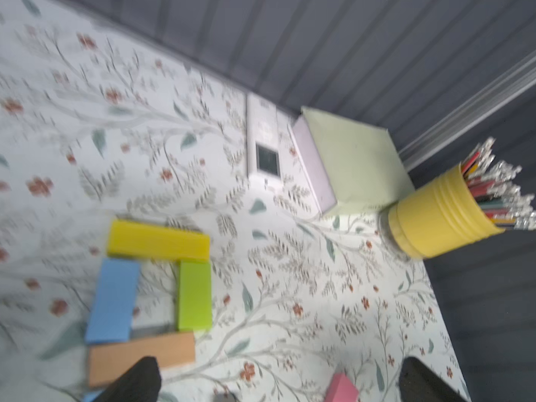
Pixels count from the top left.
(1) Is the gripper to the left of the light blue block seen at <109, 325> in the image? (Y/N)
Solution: N.
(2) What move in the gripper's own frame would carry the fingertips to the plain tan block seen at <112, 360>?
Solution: 0.123 m left, 0.083 m down, 0.065 m forward.
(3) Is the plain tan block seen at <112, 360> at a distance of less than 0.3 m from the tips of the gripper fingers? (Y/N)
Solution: Y.
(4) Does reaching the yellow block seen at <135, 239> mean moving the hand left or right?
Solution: left
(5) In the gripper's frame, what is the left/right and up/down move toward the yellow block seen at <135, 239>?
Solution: 0.130 m left, 0.030 m down.
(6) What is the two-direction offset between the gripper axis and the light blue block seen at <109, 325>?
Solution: 0.130 m left, 0.067 m down.
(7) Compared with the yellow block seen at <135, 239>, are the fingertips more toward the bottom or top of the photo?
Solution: Bottom.
